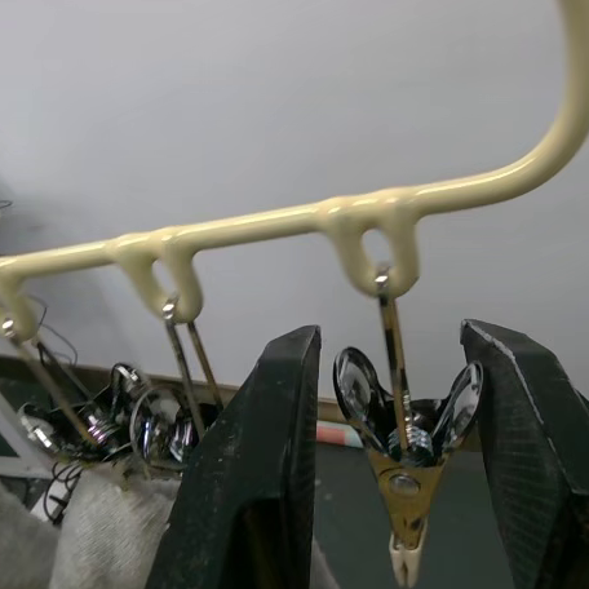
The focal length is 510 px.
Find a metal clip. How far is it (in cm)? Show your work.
Location: (408, 435)
Edges: (342, 407), (455, 448)
Size in pixels = √((455 - 342)² + (448 - 407)²) = 120 px
Actual size ≈ 2.3 cm
Depth = focal length · actual size / size in pixels = 510 · 2.3 / 120 = 9.8 cm
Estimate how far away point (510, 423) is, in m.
0.078
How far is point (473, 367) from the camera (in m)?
0.092
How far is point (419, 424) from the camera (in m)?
0.103
